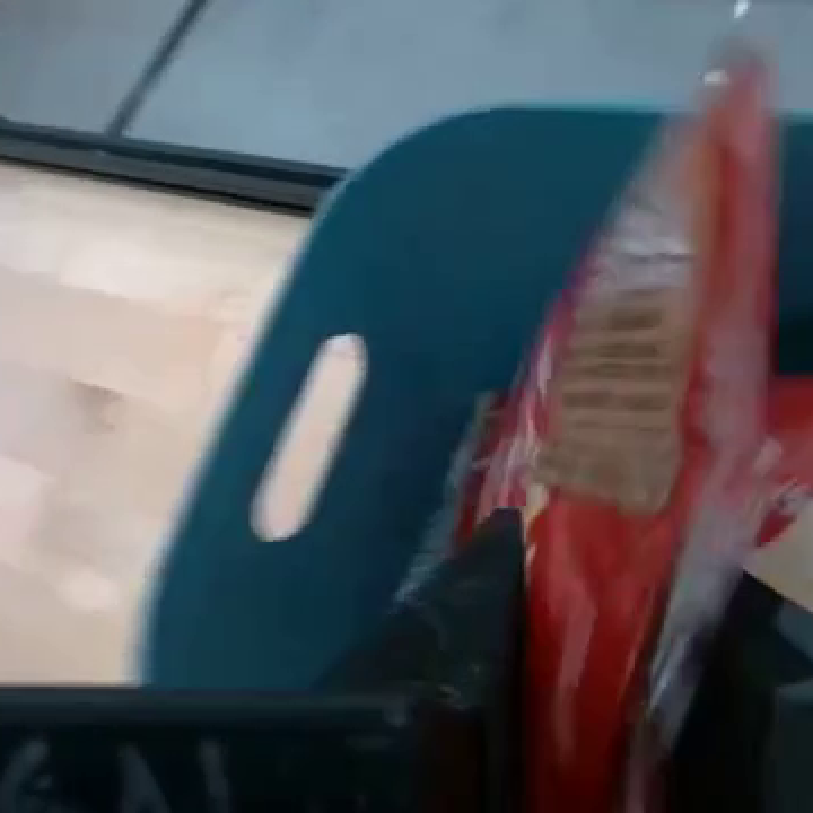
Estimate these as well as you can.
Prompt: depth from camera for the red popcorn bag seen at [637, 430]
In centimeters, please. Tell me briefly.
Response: Somewhere near 7.4 centimeters.

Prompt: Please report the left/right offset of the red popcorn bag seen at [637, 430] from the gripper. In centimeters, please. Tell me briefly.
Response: 0.4 centimeters to the right, approximately.

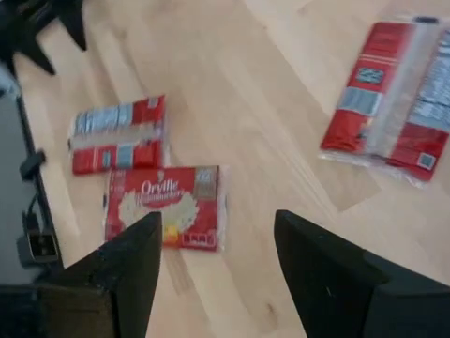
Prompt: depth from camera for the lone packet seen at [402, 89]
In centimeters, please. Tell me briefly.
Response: Somewhere near 31.4 centimeters.

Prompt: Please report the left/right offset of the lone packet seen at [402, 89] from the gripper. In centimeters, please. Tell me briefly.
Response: 21.4 centimeters to the right, approximately.

